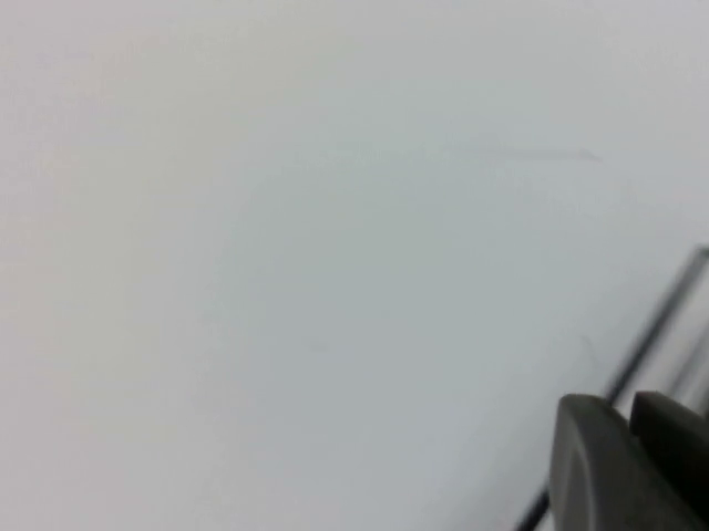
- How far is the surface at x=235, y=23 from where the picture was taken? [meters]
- 0.364 meters
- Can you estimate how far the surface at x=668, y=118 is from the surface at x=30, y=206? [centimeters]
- 41.2 centimeters
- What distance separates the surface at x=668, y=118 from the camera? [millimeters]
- 473 millimeters
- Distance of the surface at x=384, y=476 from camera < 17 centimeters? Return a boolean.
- false
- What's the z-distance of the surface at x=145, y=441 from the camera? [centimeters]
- 36.0 centimeters
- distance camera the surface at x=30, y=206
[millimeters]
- 328 millimeters
